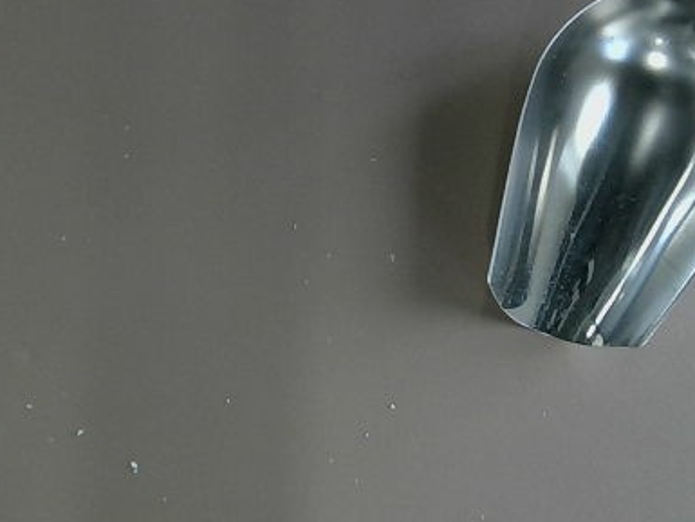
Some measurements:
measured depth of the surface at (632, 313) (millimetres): 331
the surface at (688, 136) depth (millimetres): 324
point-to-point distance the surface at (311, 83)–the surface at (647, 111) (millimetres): 140
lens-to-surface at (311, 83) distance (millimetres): 355
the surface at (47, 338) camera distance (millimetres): 369
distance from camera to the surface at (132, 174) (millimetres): 362
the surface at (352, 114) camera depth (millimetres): 354
